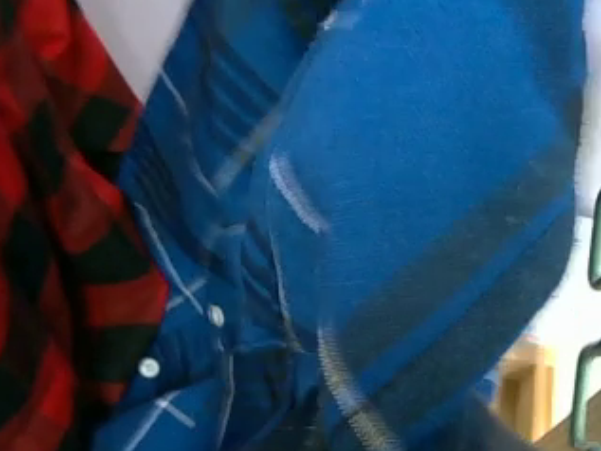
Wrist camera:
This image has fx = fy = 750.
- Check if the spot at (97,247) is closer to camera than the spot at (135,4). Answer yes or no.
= yes
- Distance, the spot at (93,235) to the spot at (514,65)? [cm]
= 35.0
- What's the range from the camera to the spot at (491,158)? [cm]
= 10.1
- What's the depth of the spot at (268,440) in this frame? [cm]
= 10.4
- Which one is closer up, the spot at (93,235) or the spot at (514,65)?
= spot at (514,65)
